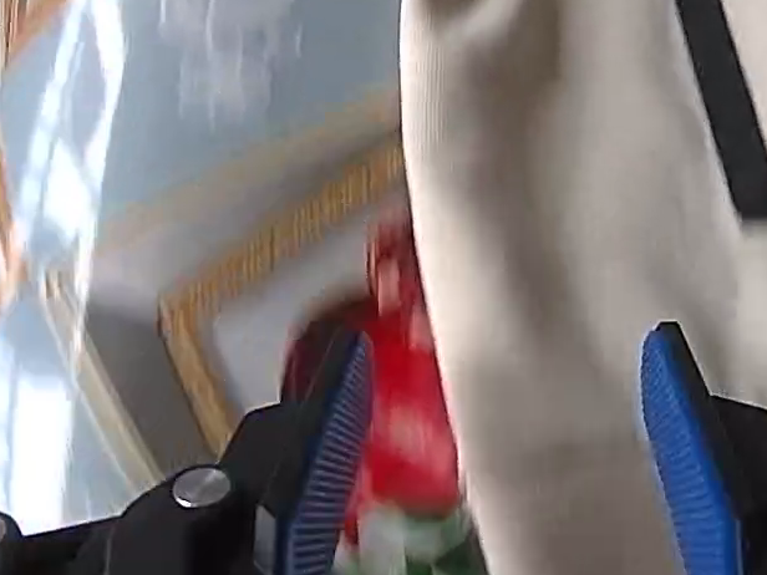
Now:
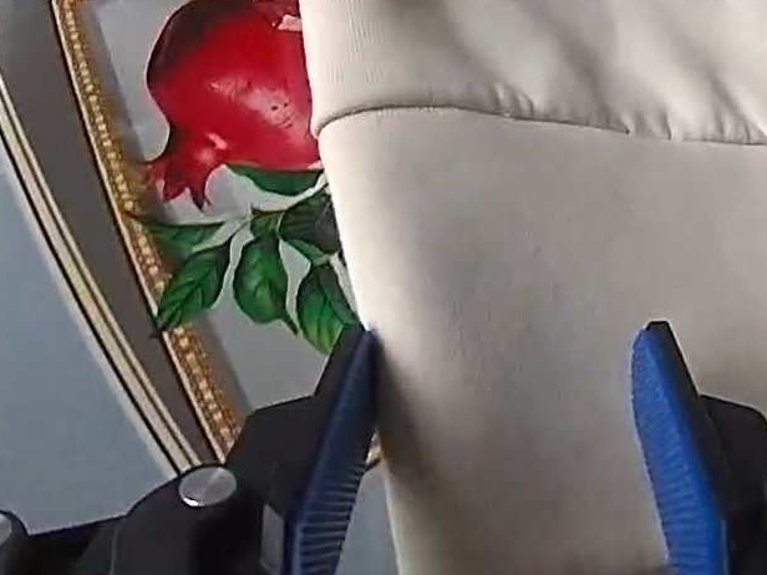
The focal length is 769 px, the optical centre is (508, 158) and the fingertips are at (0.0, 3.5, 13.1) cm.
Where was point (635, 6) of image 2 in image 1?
[758, 254]
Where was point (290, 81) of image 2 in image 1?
[427, 409]
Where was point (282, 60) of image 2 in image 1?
[416, 385]
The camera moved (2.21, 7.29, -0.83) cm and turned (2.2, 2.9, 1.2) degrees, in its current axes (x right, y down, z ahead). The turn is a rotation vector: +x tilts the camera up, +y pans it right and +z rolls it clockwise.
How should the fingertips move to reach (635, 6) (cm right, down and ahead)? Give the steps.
In image 1: (758, 254)
Lens distortion: small
Corrected for the turn = (758, 254) rotated by (-2.2, -2.9, -1.2) degrees = (719, 278)
Disparity in y = 278 - 6 = 272 px
Pixels from centre = 278 - 158 = 120 px
Depth = (focal length * move down - pixels from centre * move ahead) / disparity = (769 * 7.29 - 120 * (-0.83)) / 272 = (5606.01 - (-99.6)) / 272 = 5705.61 / 272 = 21.0 cm
Right of the camera = (x - centre x) * depth / focal length = (635 - 508) * 21.0 / 769 = 3.5 cm
Down from the camera = (y - centre y) * depth / focal length = (6 - 158) * 21.0 / 769 = -4.2 cm
Offset = (right, down, depth) - fingertips = (3.5, -4.2, 21.0) - (0.0, 3.5, 13.1) = (3.5, -7.7, 7.9) cm
Between the fingers? no
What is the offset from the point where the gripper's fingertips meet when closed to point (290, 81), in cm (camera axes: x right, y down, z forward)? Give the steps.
In image 1: (427, 409)
Lens distortion: small
Corrected for the turn = (427, 409) rotated by (-2.2, -2.9, -1.2) degrees = (392, 446)
Disparity in y = 446 - 81 = 365 px
Pixels from centre = 446 - 158 = 288 px
Depth = (focal length * move down - pixels from centre * move ahead) / disparity = (769 * 7.29 - 288 * (-0.83)) / 365 = (5606.01 - (-239.04)) / 365 = 5845.05 / 365 = 16.0 cm
Right of the camera ~ -4.7 cm
Down from the camera ~ -1.6 cm
Offset = (right, down, depth) - fingertips = (-4.7, -1.6, 16.0) - (0.0, 3.5, 13.1) = (-4.7, -5.1, 2.9) cm
Between the fingers? no
